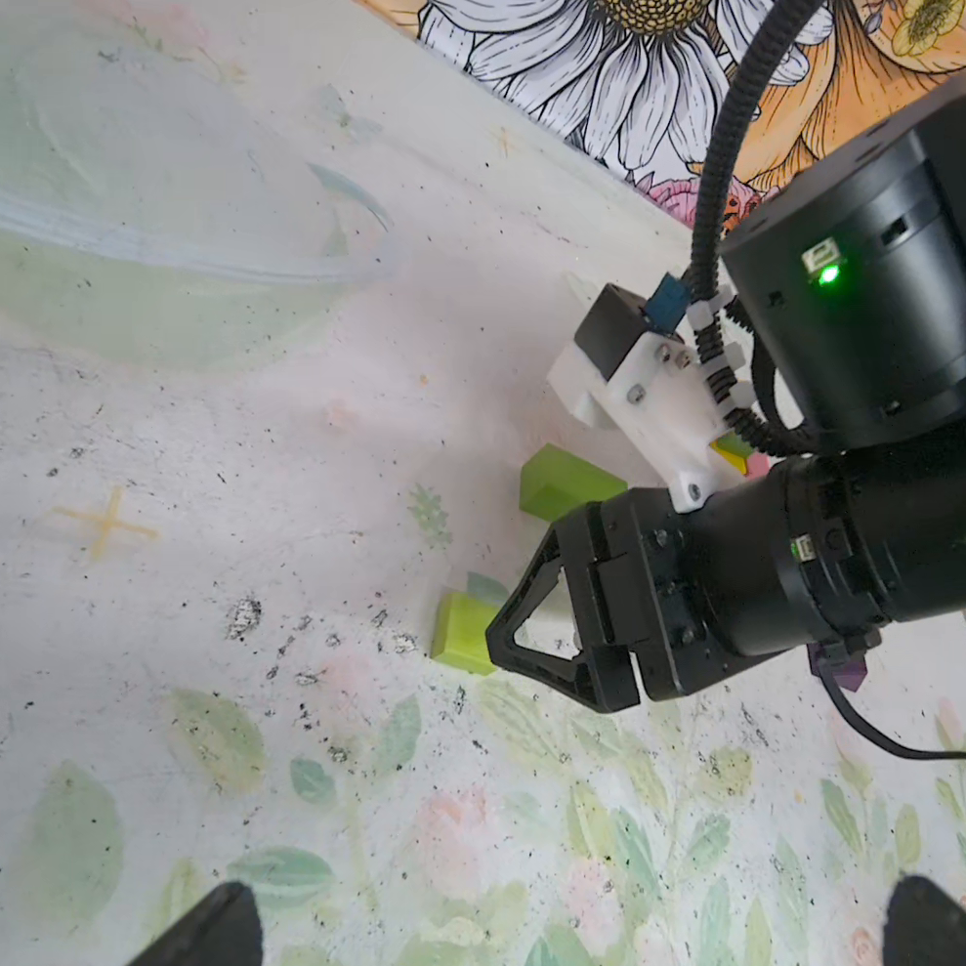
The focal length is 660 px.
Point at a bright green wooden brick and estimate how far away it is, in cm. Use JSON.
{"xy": [460, 648], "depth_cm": 31.0}
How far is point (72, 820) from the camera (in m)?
0.215
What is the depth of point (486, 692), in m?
0.327
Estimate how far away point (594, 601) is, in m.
0.225
